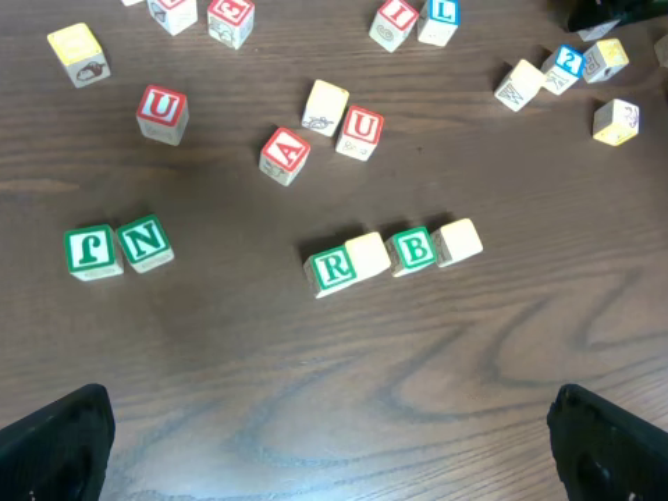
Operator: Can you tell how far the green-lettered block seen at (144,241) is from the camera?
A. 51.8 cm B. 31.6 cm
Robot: B
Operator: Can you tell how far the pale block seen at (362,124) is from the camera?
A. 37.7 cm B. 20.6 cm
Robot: A
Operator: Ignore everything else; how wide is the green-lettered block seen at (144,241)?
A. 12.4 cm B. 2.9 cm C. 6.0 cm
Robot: B
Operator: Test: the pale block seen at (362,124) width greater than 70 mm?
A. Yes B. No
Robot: B
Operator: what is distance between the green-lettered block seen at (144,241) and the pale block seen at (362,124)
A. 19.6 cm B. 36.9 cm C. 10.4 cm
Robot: A
